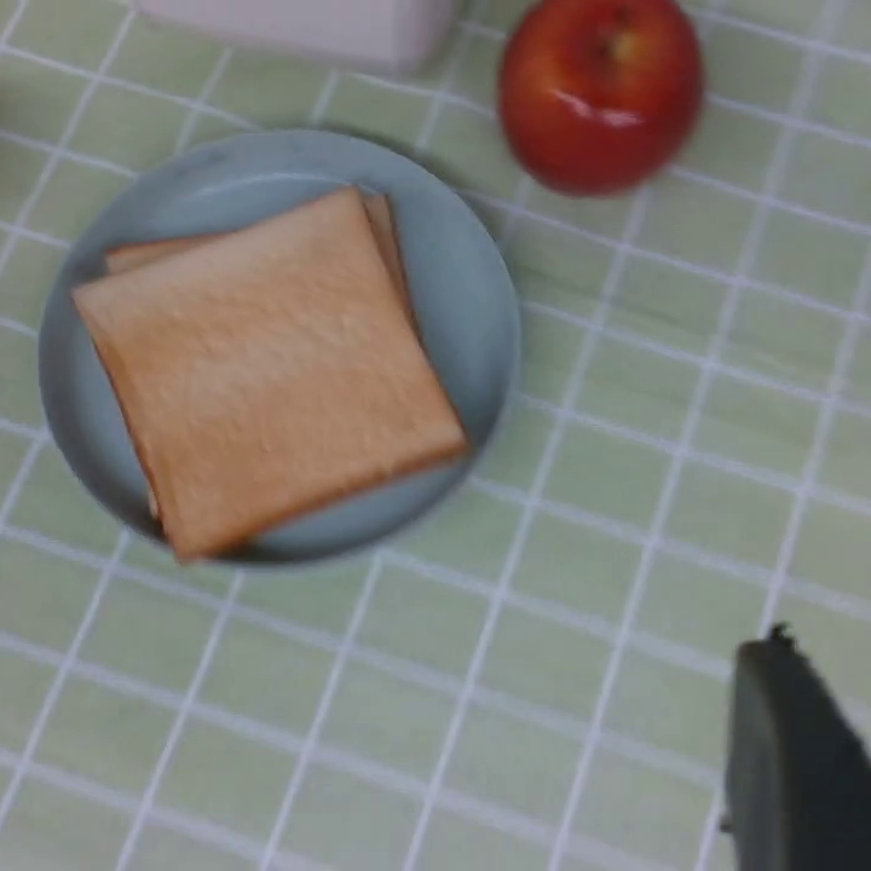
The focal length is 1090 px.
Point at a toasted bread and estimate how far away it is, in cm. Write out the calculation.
Pixel: (274, 379)
Opposite edges: (128, 429), (405, 316)
Size in the image = sqrt((405 - 128)**2 + (429 - 316)**2) = 299 px
Real size ~ 11.0 cm
Distance = focal length * real size / size in the image = 1090 * 11.0 / 299 = 40.1 cm
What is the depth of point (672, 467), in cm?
42.2
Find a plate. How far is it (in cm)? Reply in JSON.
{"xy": [252, 173], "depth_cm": 45.5}
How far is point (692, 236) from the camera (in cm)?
44.8
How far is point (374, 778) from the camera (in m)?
0.396
